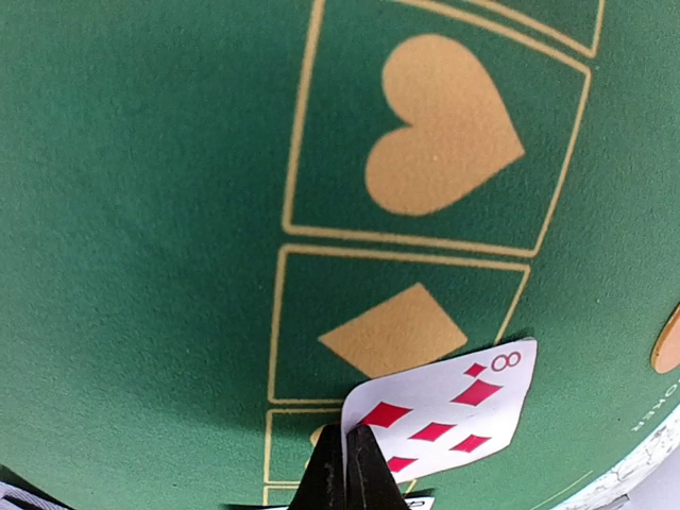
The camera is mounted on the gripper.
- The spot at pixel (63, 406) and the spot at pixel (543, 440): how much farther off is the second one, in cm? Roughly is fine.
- Approx. 4 cm.
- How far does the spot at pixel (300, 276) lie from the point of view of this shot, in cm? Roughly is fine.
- Approx. 7 cm.
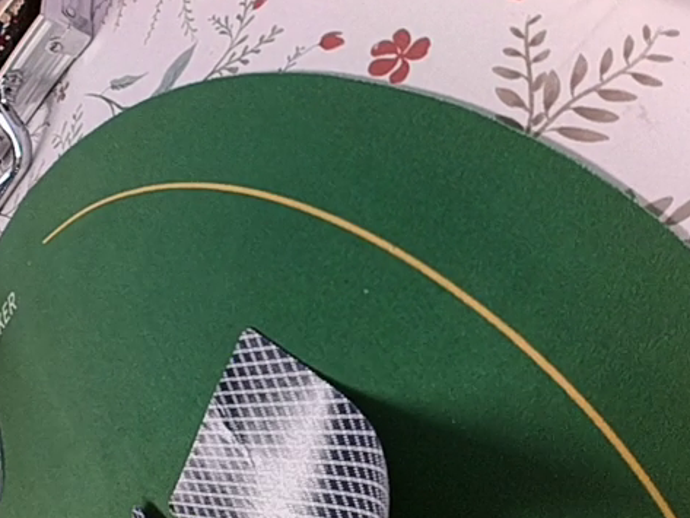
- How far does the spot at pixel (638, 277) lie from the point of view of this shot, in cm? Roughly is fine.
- Approx. 8 cm.
